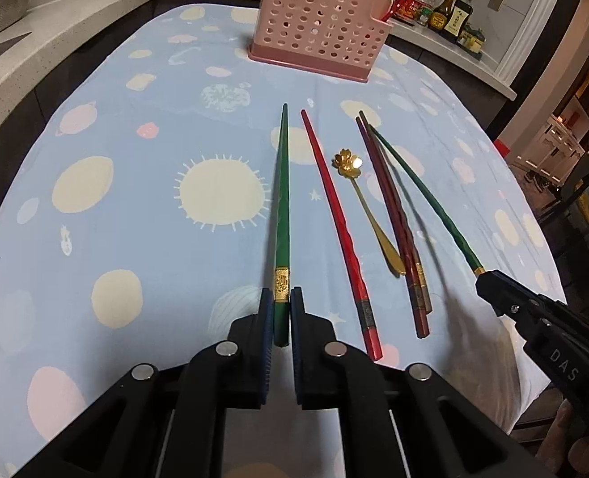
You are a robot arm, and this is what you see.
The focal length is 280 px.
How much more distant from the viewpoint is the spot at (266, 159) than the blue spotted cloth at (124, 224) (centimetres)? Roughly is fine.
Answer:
6 centimeters
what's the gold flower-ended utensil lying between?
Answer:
It's lying between the bright red chopstick and the dark red pair.
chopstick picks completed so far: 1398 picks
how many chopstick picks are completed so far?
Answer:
1398 picks are completed so far.
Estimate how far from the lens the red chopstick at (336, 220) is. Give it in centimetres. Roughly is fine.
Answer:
20 centimeters
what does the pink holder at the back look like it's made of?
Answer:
It looks like plastic.
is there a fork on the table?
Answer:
No, no fork there.
